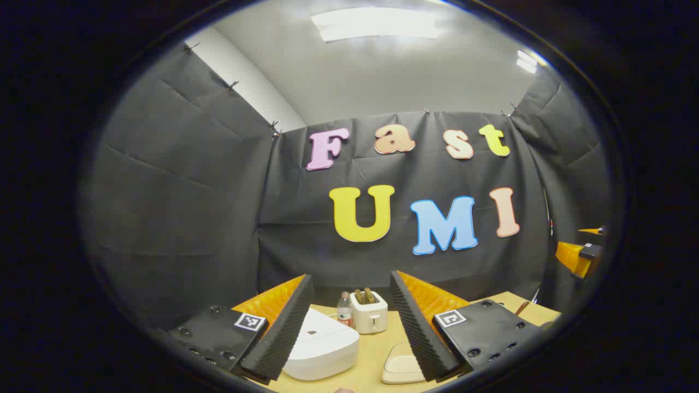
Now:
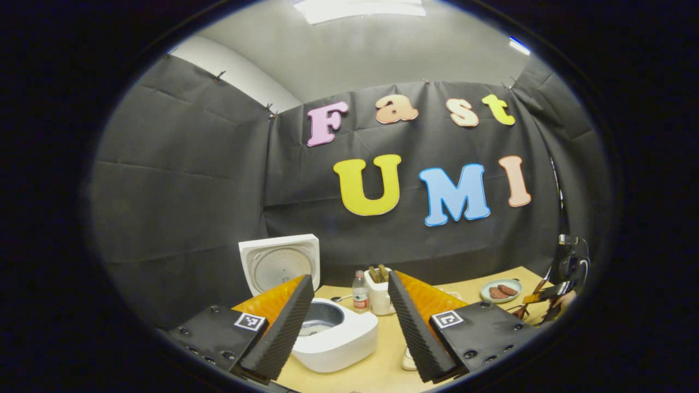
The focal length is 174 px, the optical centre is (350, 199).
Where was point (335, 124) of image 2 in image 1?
[335, 151]
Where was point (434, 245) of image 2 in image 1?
[420, 272]
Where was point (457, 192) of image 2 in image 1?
[446, 224]
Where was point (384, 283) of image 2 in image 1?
[369, 304]
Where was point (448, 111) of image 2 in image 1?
[444, 142]
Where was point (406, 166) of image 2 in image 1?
[399, 197]
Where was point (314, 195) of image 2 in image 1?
[308, 218]
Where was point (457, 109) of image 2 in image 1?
[454, 141]
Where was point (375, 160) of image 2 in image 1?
[370, 190]
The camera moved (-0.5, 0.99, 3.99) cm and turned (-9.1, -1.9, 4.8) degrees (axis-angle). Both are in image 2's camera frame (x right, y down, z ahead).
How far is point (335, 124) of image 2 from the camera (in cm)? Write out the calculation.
Same point in image 1: (335, 151)
Lens distortion: too large to triangulate
Depth by eye: about 107.8 cm
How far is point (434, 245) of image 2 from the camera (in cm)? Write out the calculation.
Same point in image 1: (420, 272)
Lens distortion: too large to triangulate
Depth by eye: about 79.8 cm
